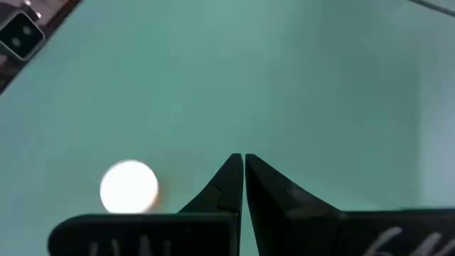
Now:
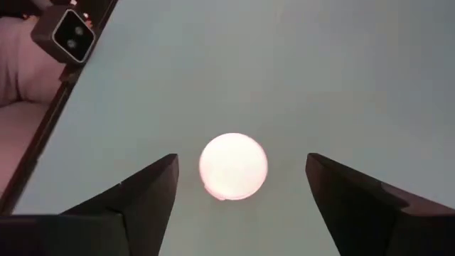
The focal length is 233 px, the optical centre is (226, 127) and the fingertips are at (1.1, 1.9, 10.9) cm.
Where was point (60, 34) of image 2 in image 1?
[5, 32]
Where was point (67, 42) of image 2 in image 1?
[11, 39]
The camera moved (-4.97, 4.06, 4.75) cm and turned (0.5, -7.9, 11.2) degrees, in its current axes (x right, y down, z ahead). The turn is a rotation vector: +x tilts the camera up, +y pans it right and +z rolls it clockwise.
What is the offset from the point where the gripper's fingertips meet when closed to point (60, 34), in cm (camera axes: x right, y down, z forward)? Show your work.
In image 1: (5, 32)
Lens distortion: small
Without the rotation = (5, 32) rotated by (-0.5, 7.9, -11.2) degrees = (48, 81)
Parallax in y = 81 - 34 = 47 px
Pixels from centre = 81 - 127 = -46 px
Depth = (focal length * move down - pixels from centre * move ahead) / parallax = (233 * 4.06 - (-46) * 4.75) / 47 = (945.98 - (-218.5)) / 47 = 1164.48 / 47 = 24.8 cm
Right of the camera: about -17.9 cm
Down from the camera: about -10.0 cm
From the fingertips = (right, down, depth) - fingertips = (-17.9, -10.0, 24.8) - (1.1, 1.9, 10.9) = (-19.0, -11.9, 13.9) cm
Between the fingers? no
